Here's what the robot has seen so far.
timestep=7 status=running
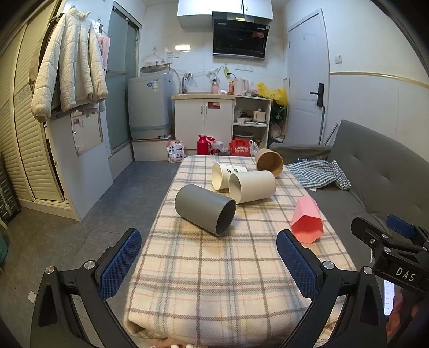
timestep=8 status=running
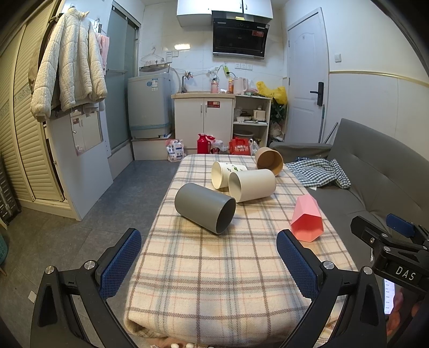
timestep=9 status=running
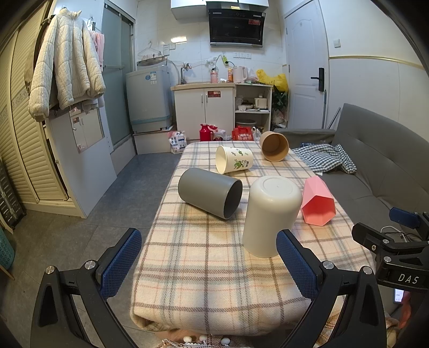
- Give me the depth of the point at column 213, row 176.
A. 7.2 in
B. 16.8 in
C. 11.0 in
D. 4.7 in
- C. 11.0 in
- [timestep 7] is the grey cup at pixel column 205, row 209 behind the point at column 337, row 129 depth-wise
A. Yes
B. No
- B. No
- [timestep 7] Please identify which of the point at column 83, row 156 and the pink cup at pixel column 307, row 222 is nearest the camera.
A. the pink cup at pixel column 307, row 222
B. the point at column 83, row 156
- A. the pink cup at pixel column 307, row 222
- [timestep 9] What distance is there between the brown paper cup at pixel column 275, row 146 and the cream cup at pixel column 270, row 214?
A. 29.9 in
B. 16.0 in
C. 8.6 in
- B. 16.0 in
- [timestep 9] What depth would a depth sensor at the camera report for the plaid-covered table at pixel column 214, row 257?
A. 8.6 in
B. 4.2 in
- A. 8.6 in
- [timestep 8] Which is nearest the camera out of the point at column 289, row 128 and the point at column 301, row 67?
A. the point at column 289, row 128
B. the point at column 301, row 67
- B. the point at column 301, row 67
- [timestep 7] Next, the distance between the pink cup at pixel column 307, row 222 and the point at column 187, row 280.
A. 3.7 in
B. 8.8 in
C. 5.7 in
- B. 8.8 in
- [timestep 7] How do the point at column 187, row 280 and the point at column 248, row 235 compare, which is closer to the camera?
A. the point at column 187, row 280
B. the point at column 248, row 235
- A. the point at column 187, row 280
